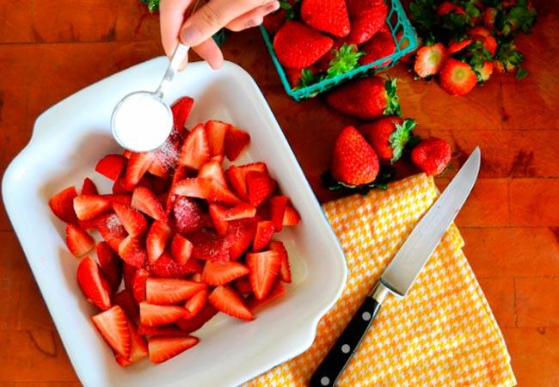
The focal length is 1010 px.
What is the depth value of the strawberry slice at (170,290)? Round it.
It's about 76 centimeters away.
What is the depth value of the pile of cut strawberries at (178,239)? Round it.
It's about 76 centimeters away.
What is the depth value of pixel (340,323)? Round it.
It's about 78 centimeters away.
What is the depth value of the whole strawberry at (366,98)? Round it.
It's about 78 centimeters away.
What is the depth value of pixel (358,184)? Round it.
It's about 78 centimeters away.
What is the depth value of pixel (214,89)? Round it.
It's about 78 centimeters away.
